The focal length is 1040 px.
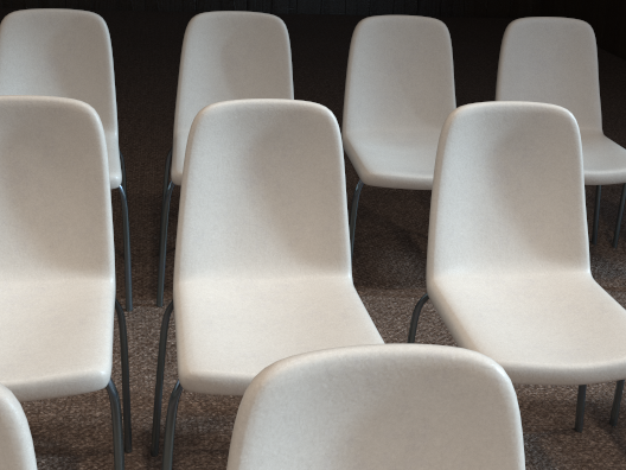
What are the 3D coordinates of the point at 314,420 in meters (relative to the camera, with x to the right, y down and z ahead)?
(0.00, 0.23, 1.39)

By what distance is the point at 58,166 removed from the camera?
2.50m

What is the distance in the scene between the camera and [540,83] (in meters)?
3.92

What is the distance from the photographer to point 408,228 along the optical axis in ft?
13.9

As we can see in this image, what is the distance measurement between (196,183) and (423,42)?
154 centimetres

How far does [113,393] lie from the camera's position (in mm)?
2230

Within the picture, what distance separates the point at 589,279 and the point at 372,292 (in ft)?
3.67

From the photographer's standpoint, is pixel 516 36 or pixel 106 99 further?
pixel 516 36

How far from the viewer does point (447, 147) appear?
101 inches

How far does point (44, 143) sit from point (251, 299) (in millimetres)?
616

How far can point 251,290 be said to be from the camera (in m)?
2.56

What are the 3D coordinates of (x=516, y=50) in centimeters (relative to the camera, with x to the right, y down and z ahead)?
(77, -69, 384)

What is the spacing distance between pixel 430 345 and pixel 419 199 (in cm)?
319

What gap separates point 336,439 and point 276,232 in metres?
1.23

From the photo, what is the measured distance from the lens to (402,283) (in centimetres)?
375

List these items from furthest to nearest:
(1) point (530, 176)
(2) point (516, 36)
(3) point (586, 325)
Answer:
(2) point (516, 36)
(1) point (530, 176)
(3) point (586, 325)

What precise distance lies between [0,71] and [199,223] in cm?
135

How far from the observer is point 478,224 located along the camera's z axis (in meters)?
2.67

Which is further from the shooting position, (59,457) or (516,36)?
(516,36)

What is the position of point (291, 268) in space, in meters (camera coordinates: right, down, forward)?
(-0.05, 0.08, 2.61)

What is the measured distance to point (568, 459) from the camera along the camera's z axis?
9.19 feet

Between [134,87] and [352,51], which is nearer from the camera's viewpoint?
[352,51]

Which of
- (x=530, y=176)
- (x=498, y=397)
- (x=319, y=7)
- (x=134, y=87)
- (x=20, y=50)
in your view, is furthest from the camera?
(x=319, y=7)
